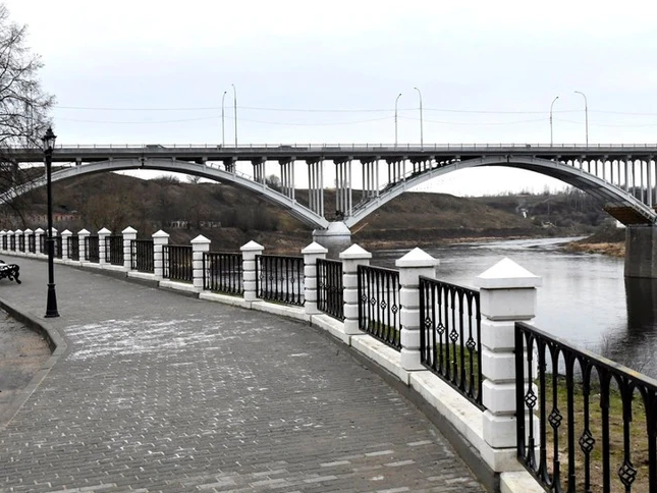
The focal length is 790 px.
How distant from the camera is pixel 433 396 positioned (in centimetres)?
617

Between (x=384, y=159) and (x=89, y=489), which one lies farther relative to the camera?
(x=384, y=159)

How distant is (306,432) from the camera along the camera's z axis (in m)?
6.08

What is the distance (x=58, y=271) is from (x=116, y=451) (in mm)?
20615

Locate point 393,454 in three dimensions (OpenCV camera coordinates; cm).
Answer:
(45, 144, 546)

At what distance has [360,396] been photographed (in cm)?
716

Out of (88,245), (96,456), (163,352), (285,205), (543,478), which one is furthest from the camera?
(285,205)

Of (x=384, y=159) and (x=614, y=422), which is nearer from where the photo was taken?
(x=614, y=422)

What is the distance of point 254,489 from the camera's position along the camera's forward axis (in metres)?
4.88

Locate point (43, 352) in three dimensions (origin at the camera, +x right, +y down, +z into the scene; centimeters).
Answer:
(-391, 146, 1115)

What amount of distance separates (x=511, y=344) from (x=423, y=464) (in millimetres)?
1146

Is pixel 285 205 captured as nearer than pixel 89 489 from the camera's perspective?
No

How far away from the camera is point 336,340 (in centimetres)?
1010

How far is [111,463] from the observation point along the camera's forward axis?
217 inches

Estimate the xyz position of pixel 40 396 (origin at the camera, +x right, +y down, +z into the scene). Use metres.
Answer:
(-2.70, 1.41, 7.62)

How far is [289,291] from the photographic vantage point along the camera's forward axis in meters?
14.2

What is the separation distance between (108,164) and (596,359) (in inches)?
2037

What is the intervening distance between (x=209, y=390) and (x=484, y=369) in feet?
11.5

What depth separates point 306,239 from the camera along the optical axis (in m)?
77.6

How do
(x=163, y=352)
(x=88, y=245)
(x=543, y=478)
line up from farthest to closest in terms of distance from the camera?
(x=88, y=245), (x=163, y=352), (x=543, y=478)

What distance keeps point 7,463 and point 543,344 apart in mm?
3788

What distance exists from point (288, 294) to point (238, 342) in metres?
3.26

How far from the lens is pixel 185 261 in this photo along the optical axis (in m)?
18.9
